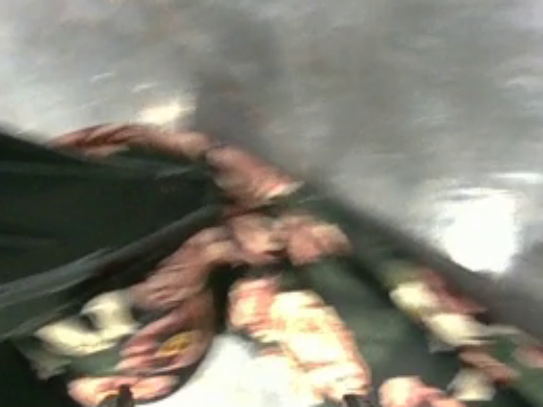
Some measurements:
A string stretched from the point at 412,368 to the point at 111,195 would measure 7cm.
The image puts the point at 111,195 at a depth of 17cm.
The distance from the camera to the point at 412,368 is 16cm.
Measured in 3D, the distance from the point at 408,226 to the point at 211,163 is 5cm.
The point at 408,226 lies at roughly 15cm from the camera.
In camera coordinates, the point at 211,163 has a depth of 18cm.
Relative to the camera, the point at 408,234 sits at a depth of 15cm.
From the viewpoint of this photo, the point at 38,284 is 16cm away.
